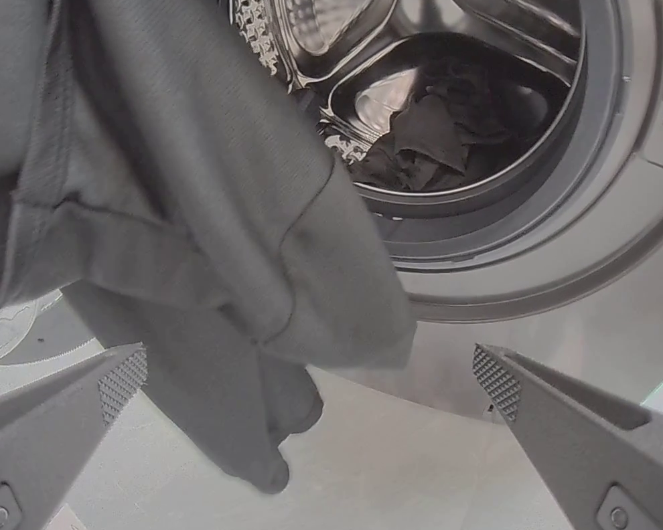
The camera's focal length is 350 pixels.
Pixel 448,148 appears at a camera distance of 33 cm.
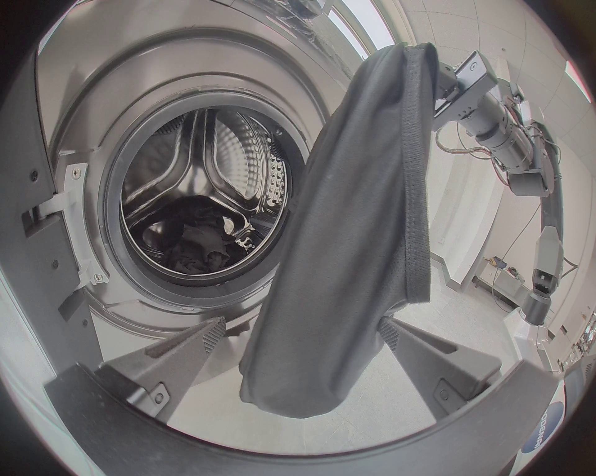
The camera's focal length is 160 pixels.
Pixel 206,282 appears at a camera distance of 27 cm.
